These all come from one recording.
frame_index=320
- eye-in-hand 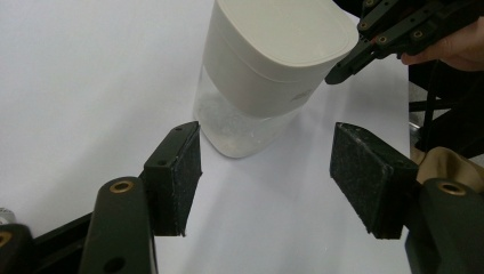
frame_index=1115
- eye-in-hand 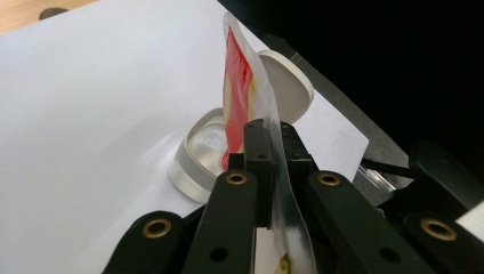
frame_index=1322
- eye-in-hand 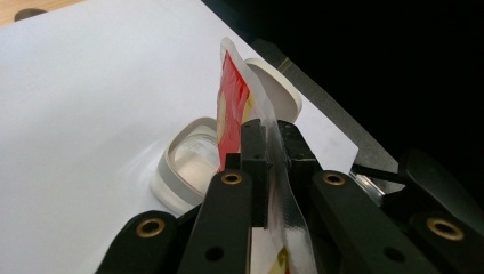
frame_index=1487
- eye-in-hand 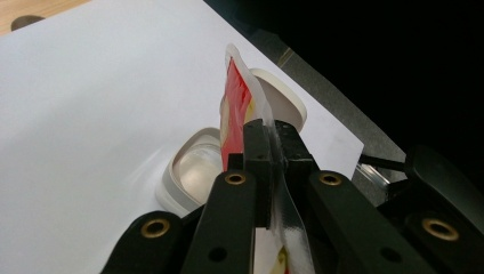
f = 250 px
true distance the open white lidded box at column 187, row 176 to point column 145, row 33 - 233 millimeters
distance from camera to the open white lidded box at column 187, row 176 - 321 millimeters
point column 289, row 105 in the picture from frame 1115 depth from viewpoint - 239 millimeters
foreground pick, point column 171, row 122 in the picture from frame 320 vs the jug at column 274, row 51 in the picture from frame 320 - the jug at column 274, row 51 in the picture from frame 320
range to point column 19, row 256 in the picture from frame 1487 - 228 millimeters
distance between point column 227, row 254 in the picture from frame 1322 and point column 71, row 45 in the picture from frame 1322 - 385 millimeters
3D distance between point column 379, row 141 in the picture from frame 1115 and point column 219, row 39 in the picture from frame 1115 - 1349 millimeters
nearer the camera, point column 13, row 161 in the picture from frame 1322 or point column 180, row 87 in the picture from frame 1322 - point column 13, row 161 in the picture from frame 1322
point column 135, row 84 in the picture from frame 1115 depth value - 345 millimeters
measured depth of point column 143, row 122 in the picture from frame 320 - 209 millimeters
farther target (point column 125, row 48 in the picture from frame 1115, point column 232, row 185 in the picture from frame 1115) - point column 125, row 48 in the picture from frame 1115
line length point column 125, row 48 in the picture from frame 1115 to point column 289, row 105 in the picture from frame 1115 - 268 millimeters
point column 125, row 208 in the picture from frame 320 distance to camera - 61 millimeters
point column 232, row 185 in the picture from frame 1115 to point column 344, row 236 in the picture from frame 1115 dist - 32 millimeters
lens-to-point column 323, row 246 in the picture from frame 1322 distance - 72 millimeters
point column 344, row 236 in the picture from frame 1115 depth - 54 millimeters
